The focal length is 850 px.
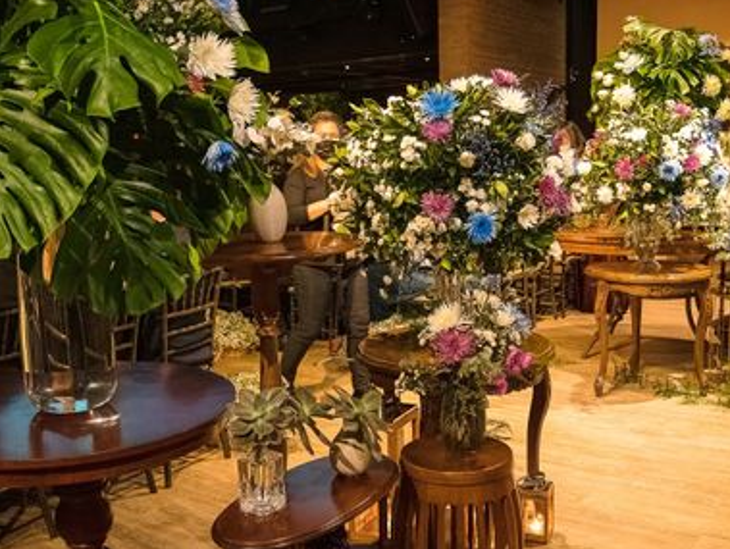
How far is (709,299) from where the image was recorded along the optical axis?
16.1 ft

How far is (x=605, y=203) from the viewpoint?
15.2 ft

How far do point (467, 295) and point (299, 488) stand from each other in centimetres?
76

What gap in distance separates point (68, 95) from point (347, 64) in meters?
8.52

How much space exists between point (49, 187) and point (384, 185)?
1.11 m

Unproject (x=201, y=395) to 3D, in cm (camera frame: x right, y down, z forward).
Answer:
(-43, 32, 225)

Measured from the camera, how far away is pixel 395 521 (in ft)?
7.89

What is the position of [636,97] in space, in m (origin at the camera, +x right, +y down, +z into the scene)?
(1.60, -1.04, 4.98)

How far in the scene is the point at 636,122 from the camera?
4.62 metres

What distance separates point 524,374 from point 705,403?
240 cm

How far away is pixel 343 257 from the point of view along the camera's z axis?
4939 millimetres

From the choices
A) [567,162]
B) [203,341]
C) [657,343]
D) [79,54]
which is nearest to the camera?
[79,54]

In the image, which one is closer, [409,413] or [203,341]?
[409,413]

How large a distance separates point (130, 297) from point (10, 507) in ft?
7.00

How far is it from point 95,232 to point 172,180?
0.96ft

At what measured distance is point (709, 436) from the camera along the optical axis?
403cm

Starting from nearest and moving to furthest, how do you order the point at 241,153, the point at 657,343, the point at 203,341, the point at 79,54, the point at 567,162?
the point at 79,54, the point at 241,153, the point at 567,162, the point at 203,341, the point at 657,343

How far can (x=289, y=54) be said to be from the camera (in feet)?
33.9

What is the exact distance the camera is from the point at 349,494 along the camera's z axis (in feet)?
6.64

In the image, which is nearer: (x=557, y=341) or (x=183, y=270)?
(x=183, y=270)

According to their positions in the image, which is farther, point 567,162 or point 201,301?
point 201,301

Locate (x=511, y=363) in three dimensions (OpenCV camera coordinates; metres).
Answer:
(0.42, 0.25, 2.39)

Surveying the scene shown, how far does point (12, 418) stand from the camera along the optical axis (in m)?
2.08
